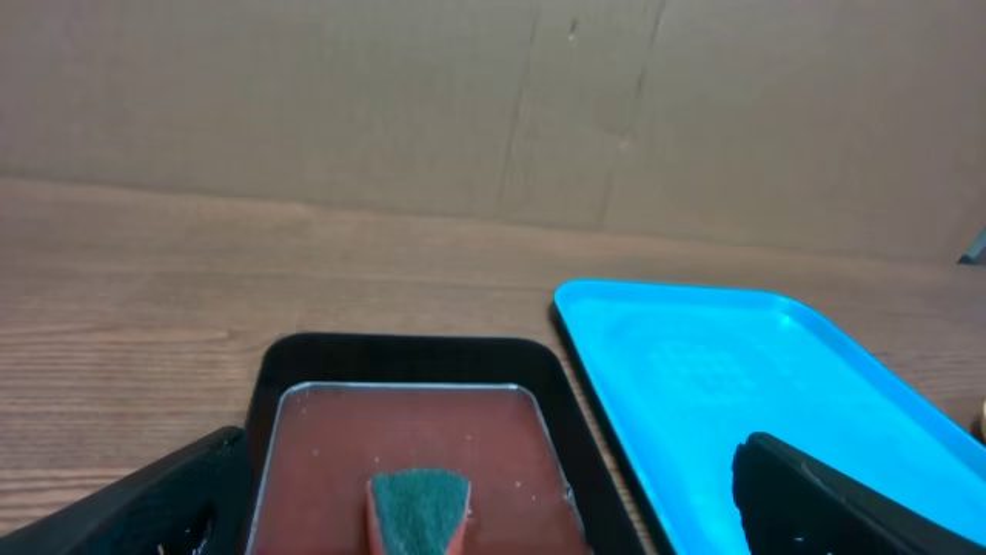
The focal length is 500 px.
Query: tcp to the sponge at x=416, y=498 along the approach axis, how far
Result: about 10.1 cm
Query: Q: lateral offset of the blue plate at x=717, y=364 from the end effector's fingertips.
Result: right: 19.6 cm
Query: If the hand keeps moving straight where it points, how far until the fingertips are level with the blue plate at x=717, y=364?
Result: about 29.3 cm
Query: Which way is the sponge at x=416, y=498 from the fingertips, left or right, and how far?
Result: left: 3.8 cm
